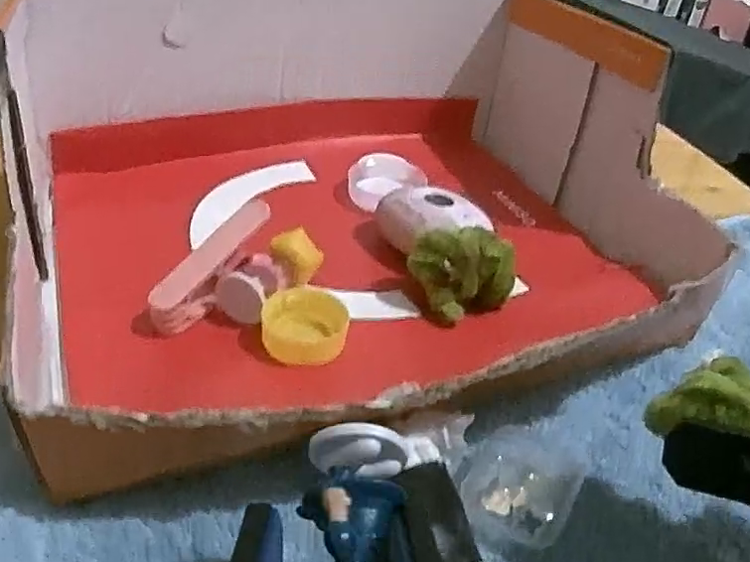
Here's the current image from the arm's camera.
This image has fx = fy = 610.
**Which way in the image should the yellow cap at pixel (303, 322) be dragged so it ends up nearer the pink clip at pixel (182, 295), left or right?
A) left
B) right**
A

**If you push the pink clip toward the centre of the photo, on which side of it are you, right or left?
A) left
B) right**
A

